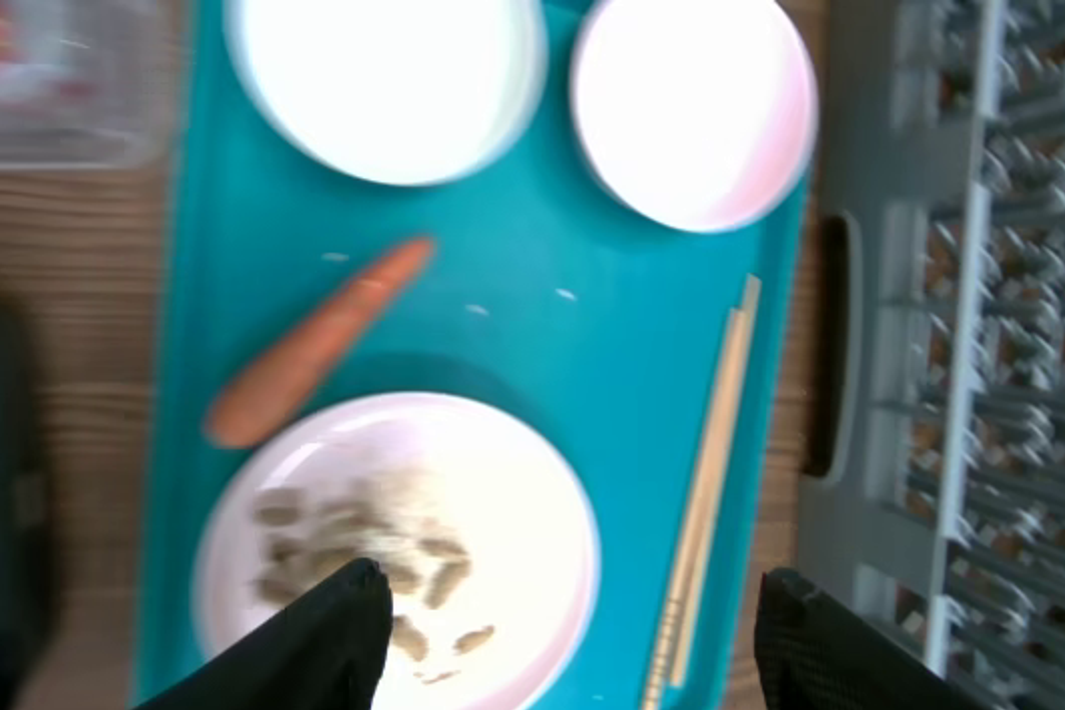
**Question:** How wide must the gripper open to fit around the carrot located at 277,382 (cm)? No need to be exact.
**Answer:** 2

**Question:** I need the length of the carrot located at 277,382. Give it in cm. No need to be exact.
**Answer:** 13

